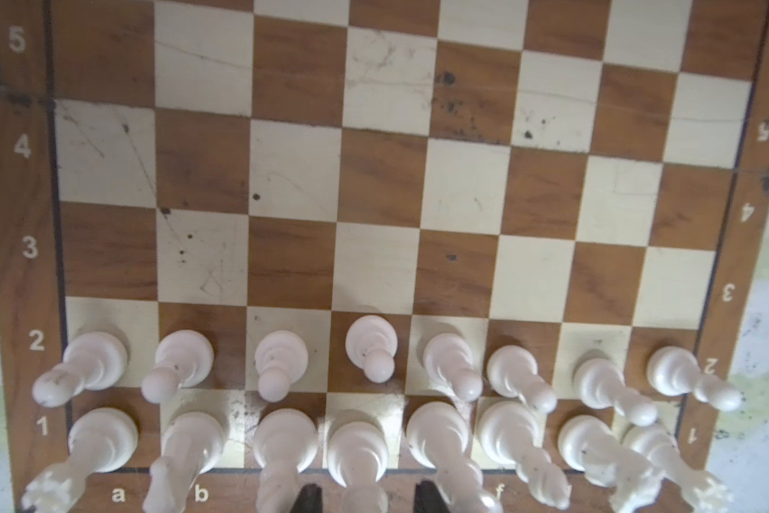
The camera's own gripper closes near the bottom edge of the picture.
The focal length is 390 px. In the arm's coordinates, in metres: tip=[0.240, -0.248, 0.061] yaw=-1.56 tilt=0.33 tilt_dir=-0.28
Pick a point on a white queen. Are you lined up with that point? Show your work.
White queen: at (361, 451)
Where the gripper would land: (367, 511)
Offset right in the image: about 0.000 m
Offset up in the image: about 0.001 m
Image right, in the arm's axes = (cos(yaw), sin(yaw)) = (cos(-1.56), sin(-1.56)) = (0.011, -1.000)
Image up, in the arm's axes = (-sin(yaw), cos(yaw)) = (1.000, 0.011)
Move = offset right * image right + offset up * image up = 0.000 * (0.011, -1.000) + 0.001 * (1.000, 0.011) = (0.001, 0.000) m
Target = tip + move = (0.240, -0.248) + (0.001, 0.000) = (0.241, -0.248) m
Length of the move = sqrt(0.001^2 + 0.000^2) = 0.001 m
Lined up (within 0.02 m)? 0.001 < 0.02, so yes
